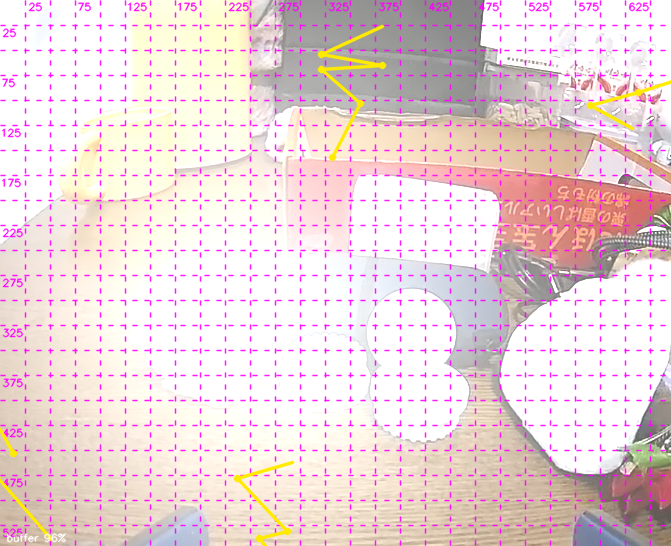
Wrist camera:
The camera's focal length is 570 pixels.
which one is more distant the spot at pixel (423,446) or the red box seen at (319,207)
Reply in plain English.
The red box seen at (319,207).
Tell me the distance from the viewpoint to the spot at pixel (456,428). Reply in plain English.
It's about 23 cm away.
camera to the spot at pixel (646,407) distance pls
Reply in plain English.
20 cm or so.
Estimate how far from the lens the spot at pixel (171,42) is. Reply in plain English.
Approximately 53 cm.
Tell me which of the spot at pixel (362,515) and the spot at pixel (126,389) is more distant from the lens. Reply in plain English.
Farther: the spot at pixel (126,389)
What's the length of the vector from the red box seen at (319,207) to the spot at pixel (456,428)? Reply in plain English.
approx 18 cm
